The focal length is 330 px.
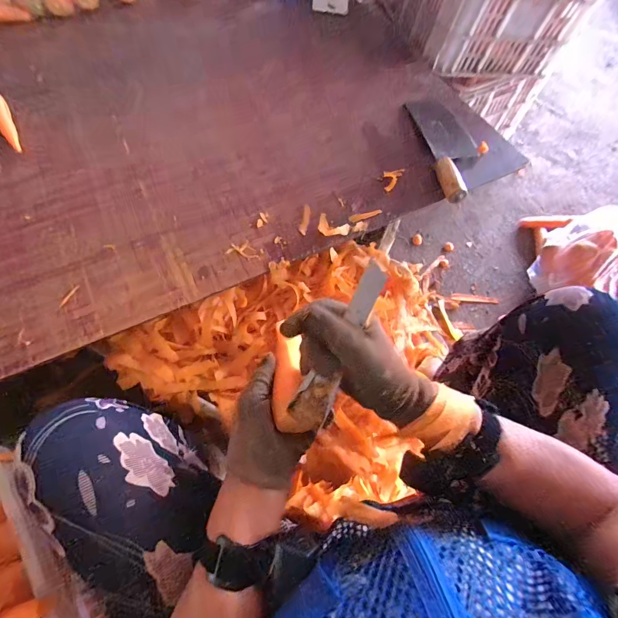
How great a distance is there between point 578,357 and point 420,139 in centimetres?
44.2

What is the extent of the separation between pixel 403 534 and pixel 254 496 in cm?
13.6

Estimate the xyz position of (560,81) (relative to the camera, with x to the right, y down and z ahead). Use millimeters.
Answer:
(904, -819, 1200)

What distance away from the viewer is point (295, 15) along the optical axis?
803 mm

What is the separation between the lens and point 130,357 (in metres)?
0.503

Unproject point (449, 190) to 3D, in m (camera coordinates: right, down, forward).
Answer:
(0.224, -0.188, 0.531)

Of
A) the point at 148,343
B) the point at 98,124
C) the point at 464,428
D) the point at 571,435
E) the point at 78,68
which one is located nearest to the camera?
the point at 464,428

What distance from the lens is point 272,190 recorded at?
21.89 inches

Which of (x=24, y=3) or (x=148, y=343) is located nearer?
(x=148, y=343)

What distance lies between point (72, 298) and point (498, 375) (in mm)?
580

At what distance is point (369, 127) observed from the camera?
62.4 centimetres

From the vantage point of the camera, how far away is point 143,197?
21.49 inches

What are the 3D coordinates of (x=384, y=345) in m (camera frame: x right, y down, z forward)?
(0.069, 0.033, 0.306)

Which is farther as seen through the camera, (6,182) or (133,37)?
(133,37)

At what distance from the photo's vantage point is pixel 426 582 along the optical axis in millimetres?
249

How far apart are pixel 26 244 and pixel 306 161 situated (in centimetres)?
45.9

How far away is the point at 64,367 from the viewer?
2.431 feet

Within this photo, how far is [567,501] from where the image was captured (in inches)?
11.00

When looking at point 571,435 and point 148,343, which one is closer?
point 571,435

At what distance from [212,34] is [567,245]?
3.055 ft

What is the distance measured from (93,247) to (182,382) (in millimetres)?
245

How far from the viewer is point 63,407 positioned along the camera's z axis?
0.345 meters

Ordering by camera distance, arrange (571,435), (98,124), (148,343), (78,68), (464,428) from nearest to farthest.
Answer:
1. (464,428)
2. (571,435)
3. (148,343)
4. (98,124)
5. (78,68)
